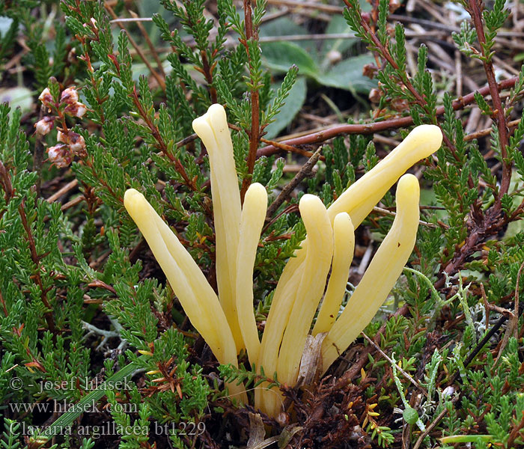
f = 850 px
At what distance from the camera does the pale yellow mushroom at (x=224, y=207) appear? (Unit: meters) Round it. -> About 0.15 meters.
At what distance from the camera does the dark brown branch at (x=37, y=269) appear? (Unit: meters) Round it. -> About 0.16 meters.
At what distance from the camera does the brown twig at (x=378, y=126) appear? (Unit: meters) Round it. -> About 0.19 meters.
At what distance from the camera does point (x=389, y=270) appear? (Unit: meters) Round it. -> About 0.14 meters.
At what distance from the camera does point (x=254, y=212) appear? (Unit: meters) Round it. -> About 0.13 meters.
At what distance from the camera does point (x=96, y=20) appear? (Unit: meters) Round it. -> About 0.17 meters.
